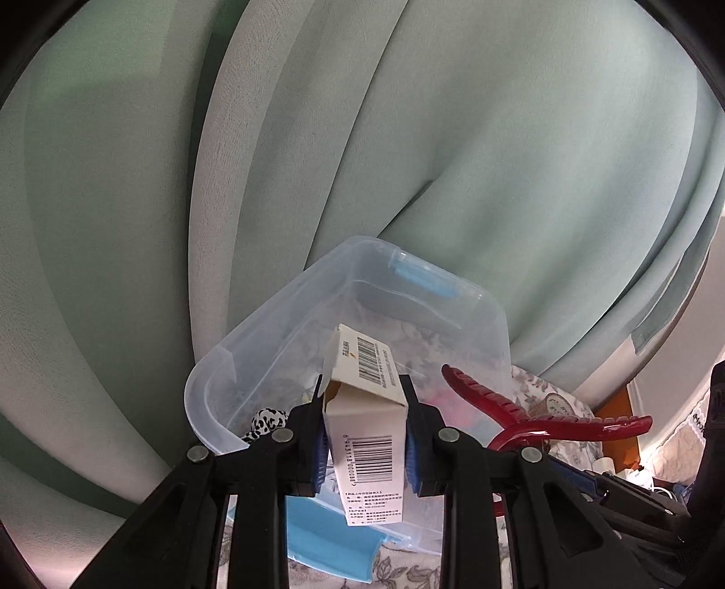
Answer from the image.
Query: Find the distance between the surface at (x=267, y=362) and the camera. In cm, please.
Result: 21.6 centimetres.
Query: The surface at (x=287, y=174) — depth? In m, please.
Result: 0.237 metres.
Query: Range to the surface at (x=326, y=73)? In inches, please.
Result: 7.0 inches.
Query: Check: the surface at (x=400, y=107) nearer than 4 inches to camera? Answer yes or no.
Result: No.
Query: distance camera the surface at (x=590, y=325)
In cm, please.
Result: 34.9 centimetres.
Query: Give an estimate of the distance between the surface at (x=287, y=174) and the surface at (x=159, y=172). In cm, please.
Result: 12.2 centimetres.
